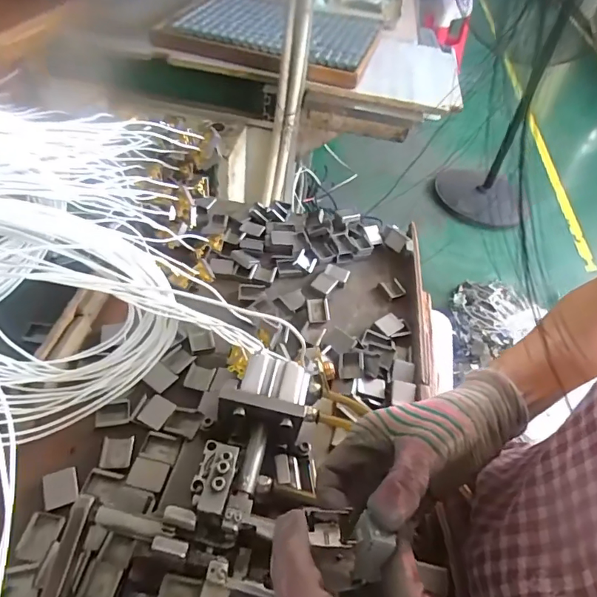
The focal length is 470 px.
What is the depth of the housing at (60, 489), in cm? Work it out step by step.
Opposite edges: (60, 470), (59, 509)
Physical span ≈ 3.4 cm
Apparent span = √((60 − 59)² + (509 − 470)²) = 39 px
Distance = focal length × physical span / apparent span = 470 × 3.4 / 39 = 41.0 cm
